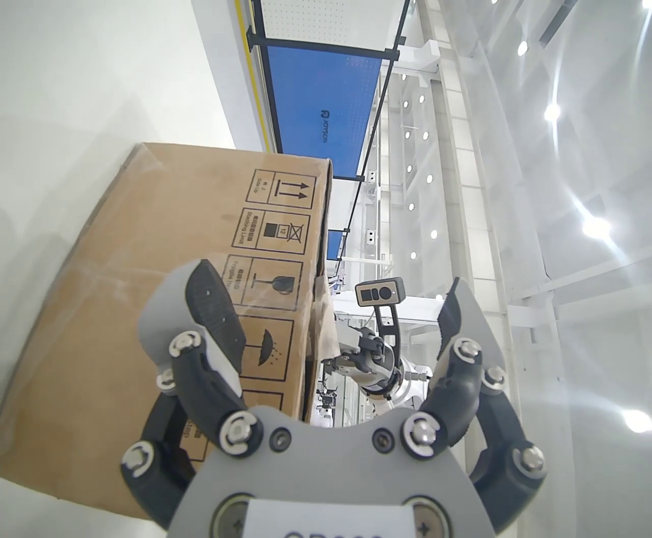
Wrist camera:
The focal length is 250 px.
shallower of the surface at (x=520, y=77) and the surface at (x=554, y=116): The surface at (x=554, y=116)
the surface at (x=496, y=144) camera distance: 7.32m
sensor-to-surface at (x=416, y=181) distance: 9.24m
the surface at (x=416, y=181) / the surface at (x=496, y=144) distance: 2.74m
viewer distance to the surface at (x=347, y=3): 1.52m
the surface at (x=573, y=331) z-depth: 4.90m
3D distance between the surface at (x=547, y=510) and the surface at (x=520, y=77): 10.93m
